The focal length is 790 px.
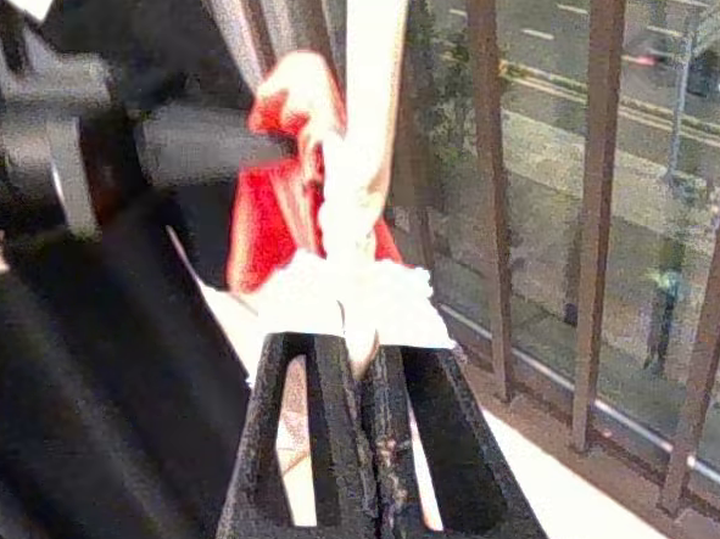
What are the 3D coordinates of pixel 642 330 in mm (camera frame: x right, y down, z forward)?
(294, 66, 867)

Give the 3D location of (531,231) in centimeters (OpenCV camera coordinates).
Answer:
(18.8, -4.0, 91.8)

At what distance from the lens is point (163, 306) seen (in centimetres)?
58.6

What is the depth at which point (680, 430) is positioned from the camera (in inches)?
33.77

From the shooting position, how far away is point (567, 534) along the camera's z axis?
0.993m

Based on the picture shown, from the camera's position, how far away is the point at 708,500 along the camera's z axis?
920mm

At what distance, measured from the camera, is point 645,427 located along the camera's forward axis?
3.189 feet

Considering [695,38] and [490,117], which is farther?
[490,117]

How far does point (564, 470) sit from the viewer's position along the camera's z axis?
3.398 feet

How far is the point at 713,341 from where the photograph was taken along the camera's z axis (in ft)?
2.502

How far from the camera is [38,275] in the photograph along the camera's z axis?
0.491m

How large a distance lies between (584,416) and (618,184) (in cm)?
33.1

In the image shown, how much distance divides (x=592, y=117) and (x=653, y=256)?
15.4 centimetres

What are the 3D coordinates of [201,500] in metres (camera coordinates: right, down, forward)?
(-0.143, 0.206, 0.678)

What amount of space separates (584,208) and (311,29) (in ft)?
1.375

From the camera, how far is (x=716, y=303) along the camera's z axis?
73.4cm

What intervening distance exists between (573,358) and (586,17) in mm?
448

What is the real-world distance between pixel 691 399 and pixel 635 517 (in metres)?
0.221

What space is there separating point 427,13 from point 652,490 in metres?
0.606
